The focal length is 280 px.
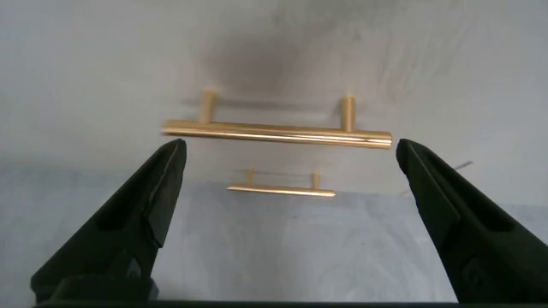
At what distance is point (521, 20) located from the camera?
14.6cm

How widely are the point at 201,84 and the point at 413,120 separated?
0.186 metres

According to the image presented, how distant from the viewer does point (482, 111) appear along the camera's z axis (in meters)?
0.232

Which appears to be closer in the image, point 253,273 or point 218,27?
point 218,27

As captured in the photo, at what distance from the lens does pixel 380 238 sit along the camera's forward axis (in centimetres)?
56.3

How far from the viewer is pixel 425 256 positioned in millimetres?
550

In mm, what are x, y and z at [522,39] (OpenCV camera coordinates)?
(141, -64, 158)

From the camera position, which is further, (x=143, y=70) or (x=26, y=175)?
(x=26, y=175)

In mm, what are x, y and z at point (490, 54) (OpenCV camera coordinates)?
(132, -60, 169)

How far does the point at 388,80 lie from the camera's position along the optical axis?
20.1 centimetres

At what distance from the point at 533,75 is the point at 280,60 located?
16.9cm

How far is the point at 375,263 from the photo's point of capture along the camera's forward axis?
0.549 m

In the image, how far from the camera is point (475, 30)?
0.501 feet

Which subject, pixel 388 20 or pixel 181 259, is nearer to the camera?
pixel 388 20

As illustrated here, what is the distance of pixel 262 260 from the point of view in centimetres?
55.6

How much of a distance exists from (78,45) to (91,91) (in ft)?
0.239

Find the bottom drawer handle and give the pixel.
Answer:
[280, 188]

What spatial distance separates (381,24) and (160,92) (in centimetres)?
17.8
